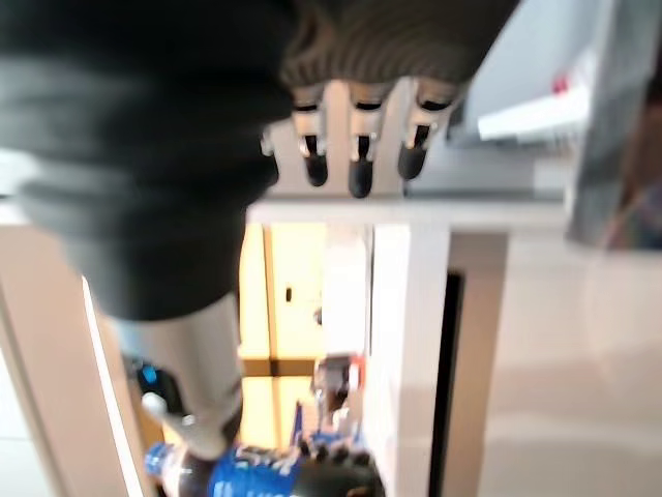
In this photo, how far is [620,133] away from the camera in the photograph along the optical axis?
0.748ft

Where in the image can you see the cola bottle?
(258, 473)

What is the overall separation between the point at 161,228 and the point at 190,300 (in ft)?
0.13

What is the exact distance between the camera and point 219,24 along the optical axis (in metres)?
0.04

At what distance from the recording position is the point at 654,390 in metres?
0.44

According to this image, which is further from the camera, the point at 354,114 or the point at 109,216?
the point at 354,114

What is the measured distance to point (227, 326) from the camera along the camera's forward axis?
0.393 feet

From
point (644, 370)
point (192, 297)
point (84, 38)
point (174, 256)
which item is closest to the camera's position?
point (84, 38)

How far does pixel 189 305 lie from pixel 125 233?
42mm

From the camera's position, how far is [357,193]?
0.21m

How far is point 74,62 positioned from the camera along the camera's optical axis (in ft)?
0.12

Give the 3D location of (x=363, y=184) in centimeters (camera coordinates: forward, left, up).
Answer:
(20.4, -3.0, 5.0)

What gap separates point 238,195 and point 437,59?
0.05m

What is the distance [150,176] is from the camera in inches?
1.92

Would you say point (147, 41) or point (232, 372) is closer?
point (147, 41)

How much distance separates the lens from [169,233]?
56mm

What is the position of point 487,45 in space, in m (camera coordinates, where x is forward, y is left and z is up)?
(0.076, -0.040, 0.051)

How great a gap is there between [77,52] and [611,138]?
0.31 meters
